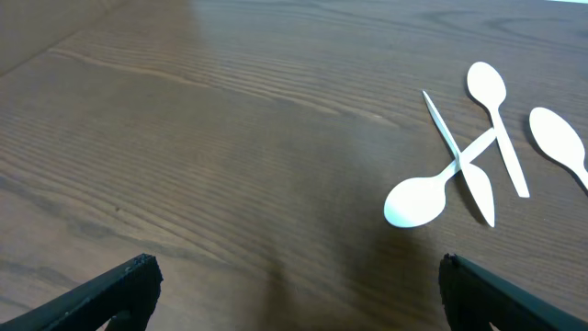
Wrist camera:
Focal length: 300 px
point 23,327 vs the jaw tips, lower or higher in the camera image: lower
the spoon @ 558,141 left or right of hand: right
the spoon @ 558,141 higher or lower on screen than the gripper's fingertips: higher
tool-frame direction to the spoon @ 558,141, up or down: down
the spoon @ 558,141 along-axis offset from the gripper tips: 17.5 cm
